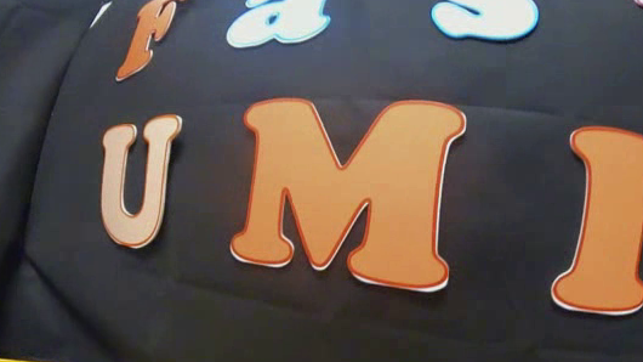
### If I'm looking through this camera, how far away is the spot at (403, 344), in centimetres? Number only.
50.9

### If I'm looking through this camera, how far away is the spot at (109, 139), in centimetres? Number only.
84.1

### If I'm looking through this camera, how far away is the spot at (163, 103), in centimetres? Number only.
78.8

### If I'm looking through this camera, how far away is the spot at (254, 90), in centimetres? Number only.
68.9

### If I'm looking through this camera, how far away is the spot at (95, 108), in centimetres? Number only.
90.0

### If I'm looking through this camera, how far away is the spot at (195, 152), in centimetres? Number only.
70.9

